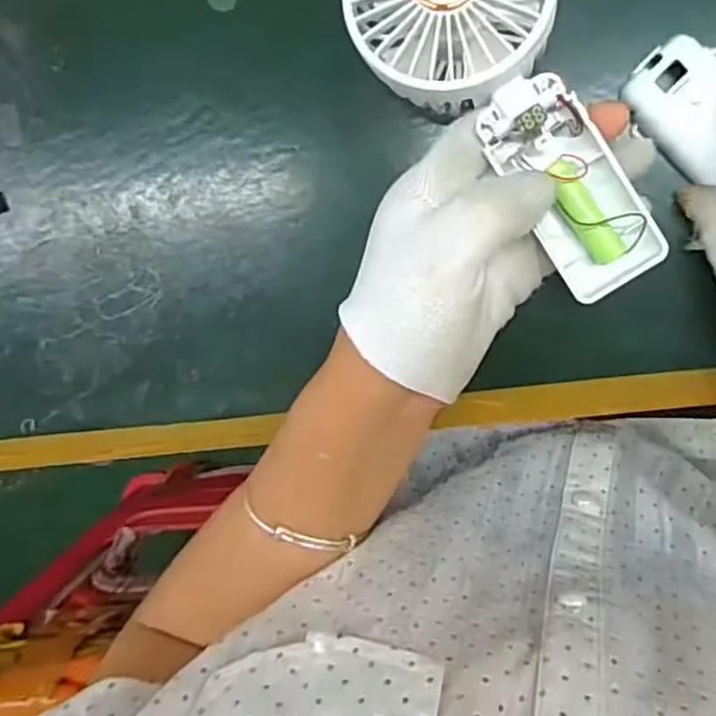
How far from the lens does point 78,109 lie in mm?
356

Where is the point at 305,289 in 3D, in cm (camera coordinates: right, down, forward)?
(-2.5, -3.6, 34.2)

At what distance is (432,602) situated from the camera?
0.972 ft

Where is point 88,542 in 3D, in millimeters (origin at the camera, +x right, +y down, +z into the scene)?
(-313, 213, 876)

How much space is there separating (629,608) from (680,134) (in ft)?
0.72

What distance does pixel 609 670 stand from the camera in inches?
10.06

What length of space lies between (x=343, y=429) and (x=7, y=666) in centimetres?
49.2

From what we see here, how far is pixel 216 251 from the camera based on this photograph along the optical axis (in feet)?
1.15

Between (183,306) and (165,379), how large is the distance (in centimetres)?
4.0

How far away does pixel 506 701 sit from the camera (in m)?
0.25

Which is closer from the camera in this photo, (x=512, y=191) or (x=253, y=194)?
(x=512, y=191)

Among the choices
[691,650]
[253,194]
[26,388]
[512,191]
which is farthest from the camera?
[26,388]

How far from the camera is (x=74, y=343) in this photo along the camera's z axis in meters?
0.38

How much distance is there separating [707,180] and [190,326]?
263 mm

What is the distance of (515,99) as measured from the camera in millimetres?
267

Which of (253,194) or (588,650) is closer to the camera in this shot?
(588,650)

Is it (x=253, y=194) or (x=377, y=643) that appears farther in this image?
(x=253, y=194)

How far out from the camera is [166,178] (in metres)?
0.35

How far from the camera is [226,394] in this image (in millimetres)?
359

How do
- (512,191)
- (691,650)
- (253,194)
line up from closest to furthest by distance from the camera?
(512,191)
(691,650)
(253,194)

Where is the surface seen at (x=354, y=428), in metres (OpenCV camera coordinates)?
(0.000, 0.028, 0.294)

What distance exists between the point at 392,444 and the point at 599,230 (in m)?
0.13

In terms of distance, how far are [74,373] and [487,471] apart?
23.1 cm
